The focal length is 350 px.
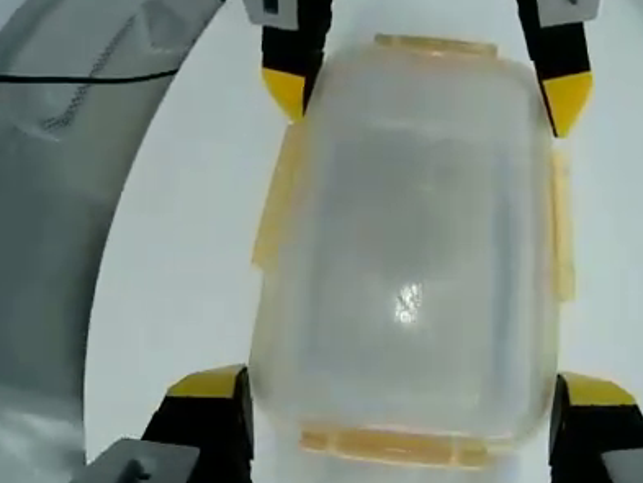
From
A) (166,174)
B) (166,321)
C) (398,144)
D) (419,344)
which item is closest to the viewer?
(419,344)

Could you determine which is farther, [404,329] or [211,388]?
[404,329]

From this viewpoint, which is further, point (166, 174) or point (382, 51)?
point (166, 174)

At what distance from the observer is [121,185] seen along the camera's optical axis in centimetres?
27.2

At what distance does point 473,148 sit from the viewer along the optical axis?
0.481ft

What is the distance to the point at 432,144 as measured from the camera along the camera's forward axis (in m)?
0.153

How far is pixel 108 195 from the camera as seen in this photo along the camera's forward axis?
10.45 inches

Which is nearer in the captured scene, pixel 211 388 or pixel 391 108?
pixel 211 388

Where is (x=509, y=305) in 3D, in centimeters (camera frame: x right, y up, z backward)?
(7.5, -2.7, -12.4)

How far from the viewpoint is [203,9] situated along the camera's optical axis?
0.311m

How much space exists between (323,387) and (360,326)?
0.101ft

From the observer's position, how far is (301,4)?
10.1cm

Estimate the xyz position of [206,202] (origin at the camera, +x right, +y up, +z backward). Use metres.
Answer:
(-0.080, 0.026, -0.229)

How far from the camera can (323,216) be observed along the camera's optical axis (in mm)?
157

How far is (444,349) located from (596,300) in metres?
0.111

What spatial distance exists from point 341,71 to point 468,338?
0.143 metres

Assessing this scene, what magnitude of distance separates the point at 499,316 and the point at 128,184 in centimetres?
27.8

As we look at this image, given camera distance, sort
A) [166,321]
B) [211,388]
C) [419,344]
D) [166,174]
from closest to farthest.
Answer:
1. [211,388]
2. [419,344]
3. [166,321]
4. [166,174]

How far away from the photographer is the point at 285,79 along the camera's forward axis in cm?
13.3

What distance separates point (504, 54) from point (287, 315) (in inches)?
9.72

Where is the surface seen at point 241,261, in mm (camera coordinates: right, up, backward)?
(-50, -12, -210)

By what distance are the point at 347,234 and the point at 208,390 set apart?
90 mm

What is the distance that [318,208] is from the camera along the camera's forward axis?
0.517 ft
